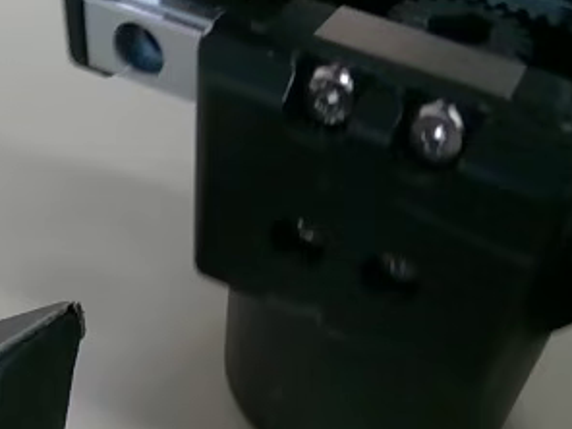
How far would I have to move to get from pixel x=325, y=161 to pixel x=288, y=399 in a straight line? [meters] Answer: Estimated: 0.045 m.
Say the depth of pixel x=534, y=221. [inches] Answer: I'd say 2.8 in.
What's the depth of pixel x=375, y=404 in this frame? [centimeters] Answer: It's roughly 10.1 cm from the lens.
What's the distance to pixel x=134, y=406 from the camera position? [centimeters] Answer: About 12.0 cm from the camera.
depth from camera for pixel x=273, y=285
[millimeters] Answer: 89 mm from the camera.
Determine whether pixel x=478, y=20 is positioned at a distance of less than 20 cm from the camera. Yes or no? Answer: yes
